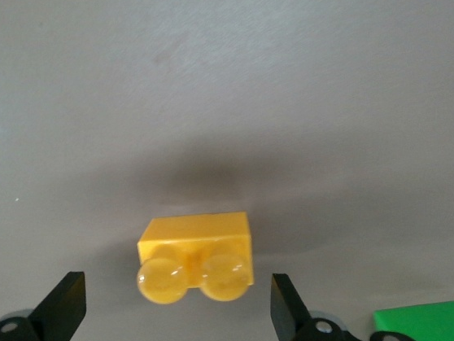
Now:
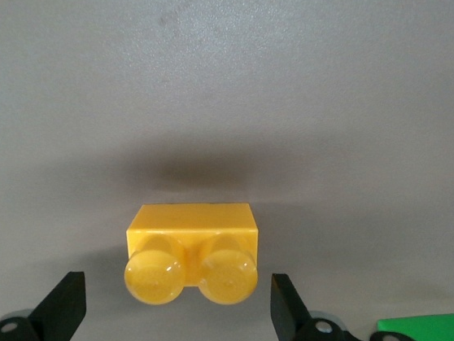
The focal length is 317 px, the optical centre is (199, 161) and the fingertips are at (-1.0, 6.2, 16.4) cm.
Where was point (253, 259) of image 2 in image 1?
[246, 261]
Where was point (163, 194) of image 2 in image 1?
[170, 208]
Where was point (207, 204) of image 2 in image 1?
[208, 215]
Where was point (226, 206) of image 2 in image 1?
[225, 215]
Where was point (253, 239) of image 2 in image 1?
[247, 244]
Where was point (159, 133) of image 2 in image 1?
[162, 154]
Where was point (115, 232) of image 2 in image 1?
[129, 242]
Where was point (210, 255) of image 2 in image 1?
[209, 260]
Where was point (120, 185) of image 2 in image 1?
[130, 201]
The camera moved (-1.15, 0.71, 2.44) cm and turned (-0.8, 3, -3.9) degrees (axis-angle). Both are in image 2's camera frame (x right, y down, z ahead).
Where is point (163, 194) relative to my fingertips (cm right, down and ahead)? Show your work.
In image 1: (170, 208)
Lens distortion: small
With the camera's turn undone = (170, 208) rotated by (0.8, -3, 3.9) degrees = (150, 201)
Shift in x = 150 - 163 = -13 px
Pixels from centre = 150 - 199 = -49 px
Depth = (focal length * move right - pixels from centre * move ahead) / shift = (317 * (-1.15) - (-49) * 2.44) / (-13) = (-364.55 - (-119.56)) / (-13) = -244.99 / (-13) = 18.8 cm
Right of the camera = (x - centre x) * depth / focal length = (163 - 199) * 18.8 / 317 = -2.1 cm
Down from the camera = (y - centre y) * depth / focal length = (194 - 161) * 18.8 / 317 = 2.0 cm
Offset = (right, down, depth) - fingertips = (-2.1, 2.0, 18.8) - (-1.0, 6.2, 16.4) = (-1.1, -4.2, 2.4) cm
Between the fingers? no
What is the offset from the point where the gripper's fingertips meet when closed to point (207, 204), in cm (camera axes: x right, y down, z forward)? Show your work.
In image 1: (208, 215)
Lens distortion: small
With the camera's turn undone = (208, 215) rotated by (0.8, -3, 3.9) degrees = (188, 210)
Shift in x = 188 - 207 = -19 px
Pixels from centre = 188 - 199 = -11 px
Depth = (focal length * move right - pixels from centre * move ahead) / shift = (317 * (-1.15) - (-11) * 2.44) / (-19) = (-364.55 - (-26.84)) / (-19) = -337.71 / (-19) = 17.8 cm
Right of the camera = (x - centre x) * depth / focal length = (207 - 199) * 17.8 / 317 = 0.4 cm
Down from the camera = (y - centre y) * depth / focal length = (204 - 161) * 17.8 / 317 = 2.4 cm
Offset = (right, down, depth) - fingertips = (0.4, 2.4, 17.8) - (-1.0, 6.2, 16.4) = (1.4, -3.8, 1.4) cm
Between the fingers? no
